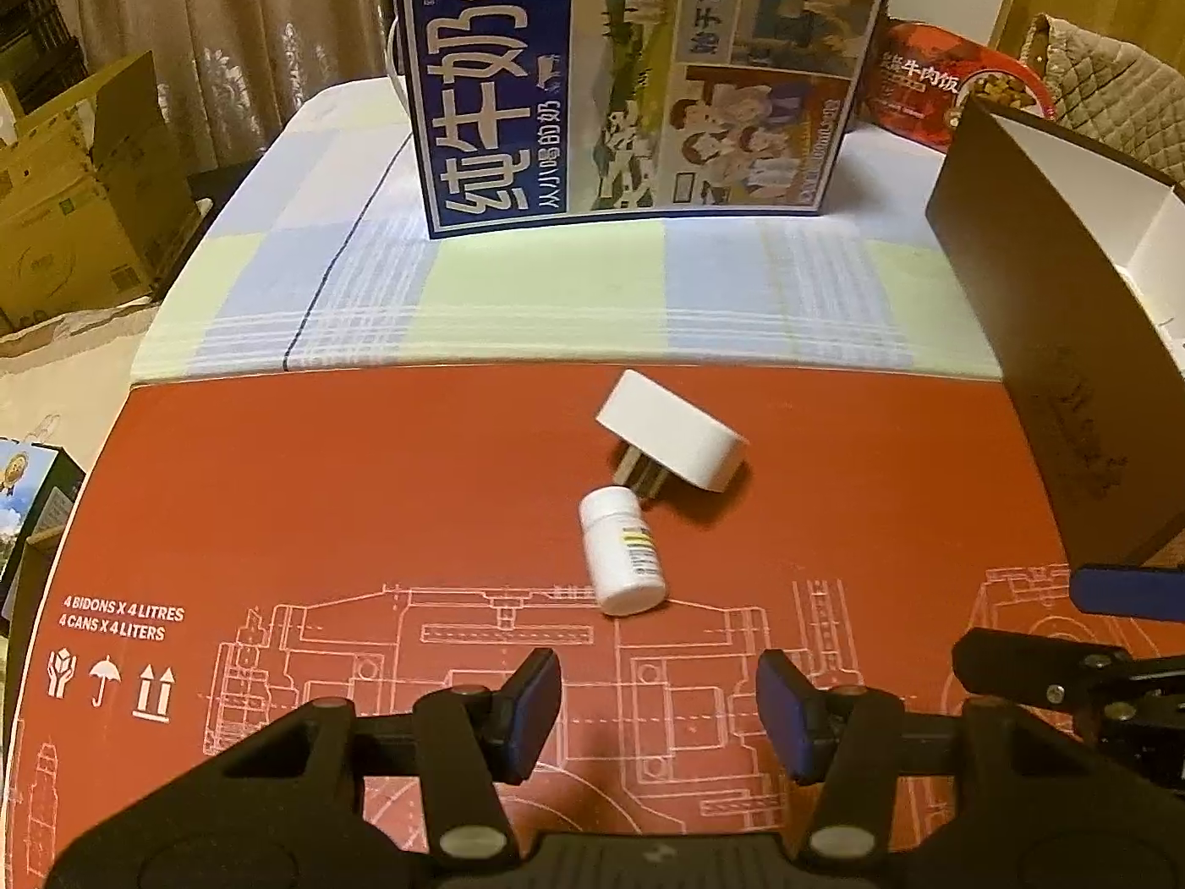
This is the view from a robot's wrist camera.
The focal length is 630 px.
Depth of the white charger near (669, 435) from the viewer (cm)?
around 25.1 centimetres
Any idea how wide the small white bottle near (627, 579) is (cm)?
around 2.7 centimetres
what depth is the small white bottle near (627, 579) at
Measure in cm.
around 23.4 centimetres
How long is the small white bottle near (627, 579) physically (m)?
around 0.052 metres
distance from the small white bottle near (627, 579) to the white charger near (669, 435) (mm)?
around 61 millimetres
